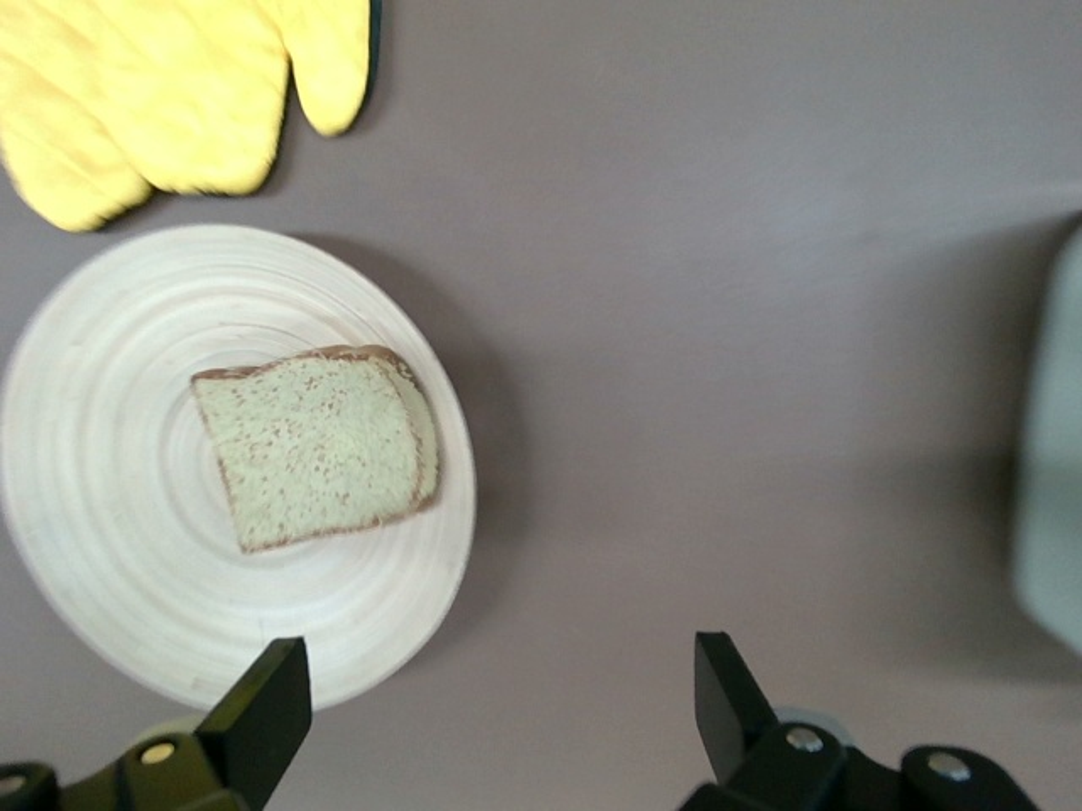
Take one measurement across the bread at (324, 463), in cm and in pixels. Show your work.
True span ≈ 10.9 cm
Opposite edges: (302, 353), (338, 532)
Apparent span = sqrt((338 - 302)^2 + (532 - 353)^2) = 183 px
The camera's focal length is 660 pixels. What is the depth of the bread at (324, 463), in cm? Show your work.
Distance = focal length * true span / apparent span = 660 * 10.9 / 183 = 39.3 cm
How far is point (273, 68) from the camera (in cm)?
36.9
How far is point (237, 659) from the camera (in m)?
0.427
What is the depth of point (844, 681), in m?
0.413
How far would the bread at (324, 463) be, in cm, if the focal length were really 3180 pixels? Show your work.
Distance = focal length * true span / apparent span = 3180 * 10.9 / 183 = 189.4 cm
